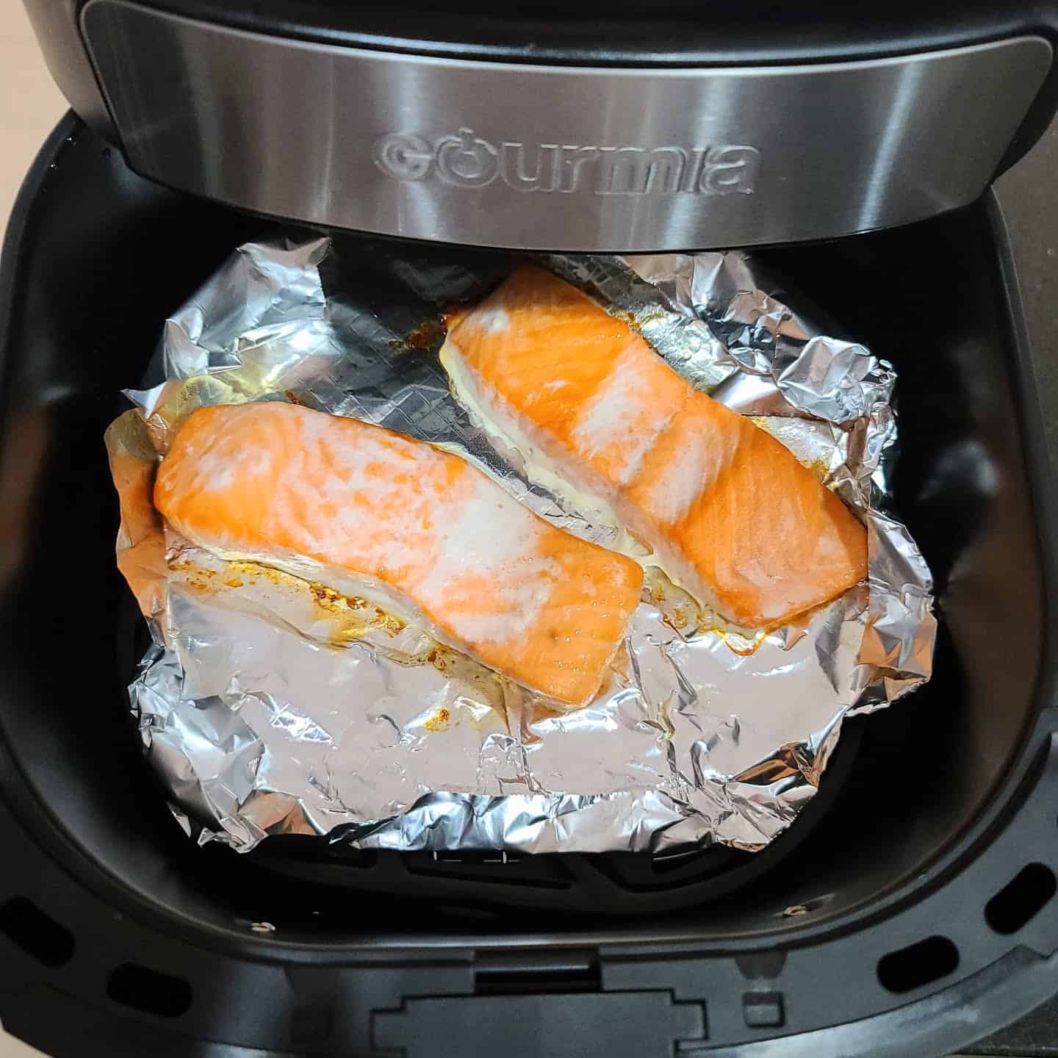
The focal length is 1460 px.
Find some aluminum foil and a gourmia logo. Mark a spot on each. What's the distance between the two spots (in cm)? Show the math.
Aluminum foil: pixel (437, 715), depth: about 41.2 cm
Gourmia logo: pixel (569, 164), depth: about 31.0 cm
Gap in the image plane: about 13.5 cm
Depth gap = 41.2 - 31.0 = 10.2 cm
Total distance = sqrt(gap in the image plane^2 + depth gap^2) = sqrt(13.5^2 + 10.2^2) = 16.9 cm
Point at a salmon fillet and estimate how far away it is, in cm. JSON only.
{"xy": [400, 538], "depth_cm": 42.1}
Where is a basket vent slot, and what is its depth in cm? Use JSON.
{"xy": [149, 990], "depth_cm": 32.3}
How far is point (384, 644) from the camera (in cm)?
42.9
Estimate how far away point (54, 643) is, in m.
0.38
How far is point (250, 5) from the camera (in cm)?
29.0
